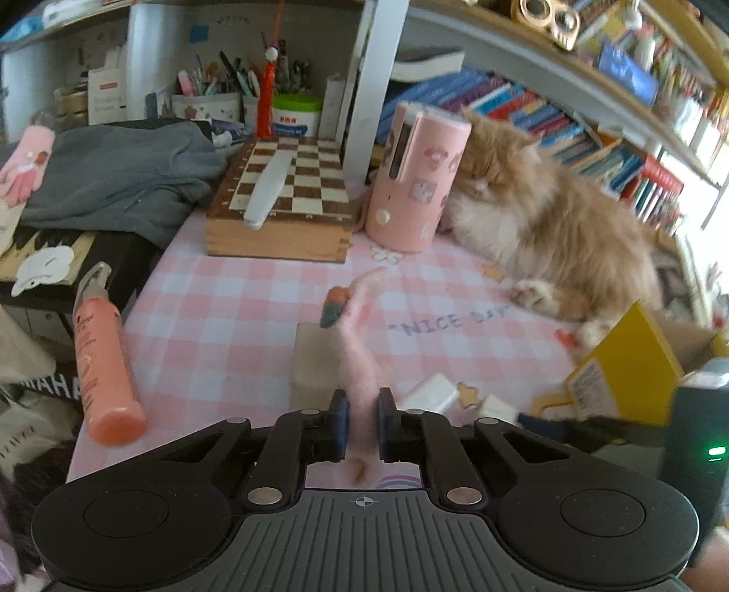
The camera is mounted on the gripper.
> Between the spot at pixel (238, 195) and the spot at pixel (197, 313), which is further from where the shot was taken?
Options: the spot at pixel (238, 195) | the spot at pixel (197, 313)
the spot at pixel (238, 195)
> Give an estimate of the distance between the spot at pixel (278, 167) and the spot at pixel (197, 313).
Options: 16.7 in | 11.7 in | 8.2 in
8.2 in
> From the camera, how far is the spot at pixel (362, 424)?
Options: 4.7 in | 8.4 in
4.7 in
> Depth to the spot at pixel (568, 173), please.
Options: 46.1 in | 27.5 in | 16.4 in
16.4 in
